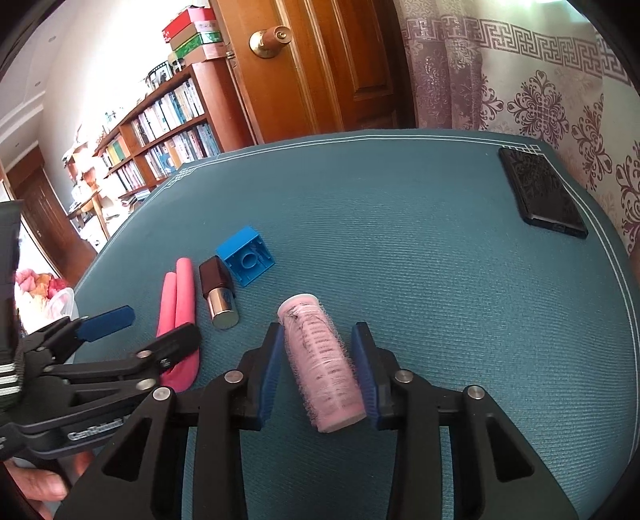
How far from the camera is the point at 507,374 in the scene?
8.8cm

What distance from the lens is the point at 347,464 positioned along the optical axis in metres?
0.085

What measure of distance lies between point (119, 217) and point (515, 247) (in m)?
2.586

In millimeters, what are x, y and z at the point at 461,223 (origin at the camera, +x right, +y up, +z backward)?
(114, 34, -167)

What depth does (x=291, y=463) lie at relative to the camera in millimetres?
90

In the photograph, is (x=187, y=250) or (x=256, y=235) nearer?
(x=256, y=235)

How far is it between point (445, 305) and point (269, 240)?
149 mm

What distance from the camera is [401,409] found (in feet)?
0.209

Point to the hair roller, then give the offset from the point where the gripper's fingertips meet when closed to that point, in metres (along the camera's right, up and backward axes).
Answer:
(322, 368), offset (0.002, -0.008, 0.029)

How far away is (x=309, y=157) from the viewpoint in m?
0.320

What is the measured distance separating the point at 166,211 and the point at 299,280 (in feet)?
1.018

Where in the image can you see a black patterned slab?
[544,191]

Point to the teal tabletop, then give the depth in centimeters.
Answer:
[440, 260], 14.9 centimeters

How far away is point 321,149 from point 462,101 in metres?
0.262

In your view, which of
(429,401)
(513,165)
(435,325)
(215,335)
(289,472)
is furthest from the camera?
(513,165)

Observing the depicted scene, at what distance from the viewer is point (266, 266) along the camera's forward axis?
183 mm

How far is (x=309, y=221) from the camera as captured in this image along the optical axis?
213mm

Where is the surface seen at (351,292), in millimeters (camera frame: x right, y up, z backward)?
(22, -16, -151)

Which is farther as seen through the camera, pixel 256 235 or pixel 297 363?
pixel 256 235

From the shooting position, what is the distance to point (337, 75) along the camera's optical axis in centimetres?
46.7
